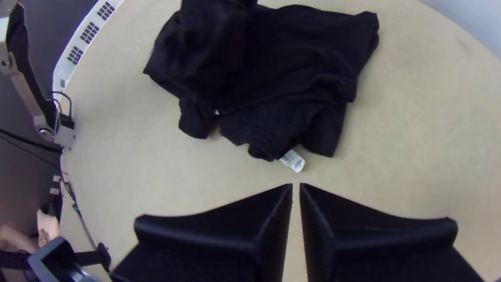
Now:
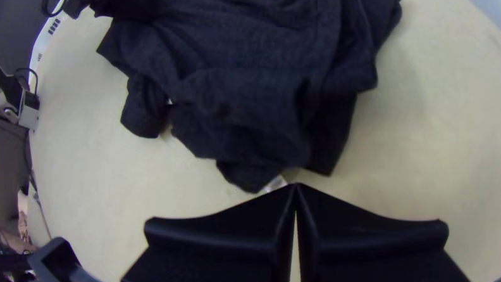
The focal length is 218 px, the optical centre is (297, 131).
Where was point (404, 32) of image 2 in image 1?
[381, 52]
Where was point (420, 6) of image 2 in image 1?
[396, 28]
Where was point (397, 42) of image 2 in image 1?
[376, 61]
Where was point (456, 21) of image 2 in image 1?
[426, 36]
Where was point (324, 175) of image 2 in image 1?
[329, 157]
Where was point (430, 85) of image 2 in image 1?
[402, 90]
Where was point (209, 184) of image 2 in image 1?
[252, 168]
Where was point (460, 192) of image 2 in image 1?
[431, 164]
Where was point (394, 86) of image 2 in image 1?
[374, 93]
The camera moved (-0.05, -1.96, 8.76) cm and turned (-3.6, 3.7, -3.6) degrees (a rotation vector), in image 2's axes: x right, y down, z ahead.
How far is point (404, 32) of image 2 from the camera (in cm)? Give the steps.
Match in image 1: (381, 52)
Lens distortion: too large to triangulate
Depth by eye ≈ 18.1 cm
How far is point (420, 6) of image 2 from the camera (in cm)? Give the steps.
Match in image 1: (396, 28)
Lens distortion: too large to triangulate
Depth by eye ≈ 18.9 cm
